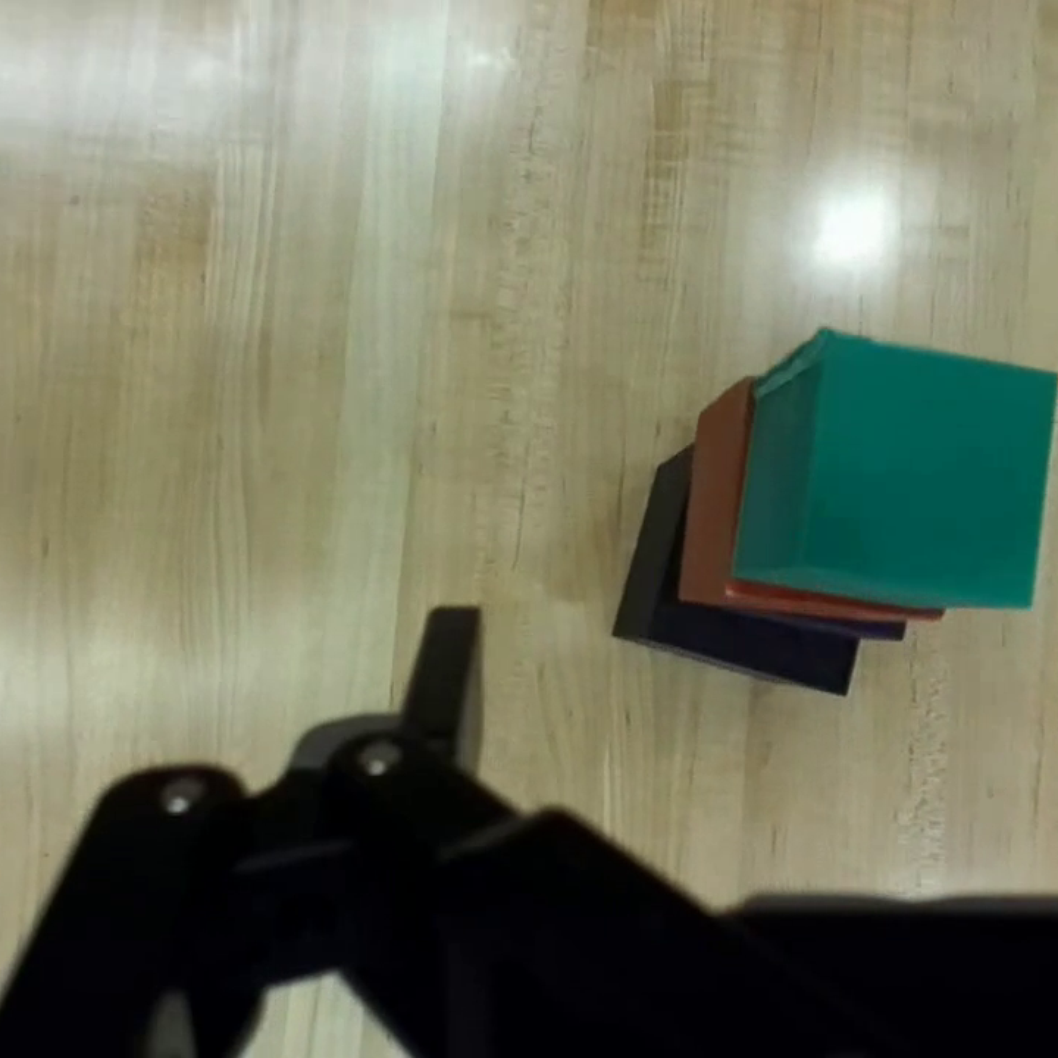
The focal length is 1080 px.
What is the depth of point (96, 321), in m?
0.39
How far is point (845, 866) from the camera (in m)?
0.41
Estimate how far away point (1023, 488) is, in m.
0.20
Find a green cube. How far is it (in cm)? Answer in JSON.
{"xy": [897, 468], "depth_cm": 19.4}
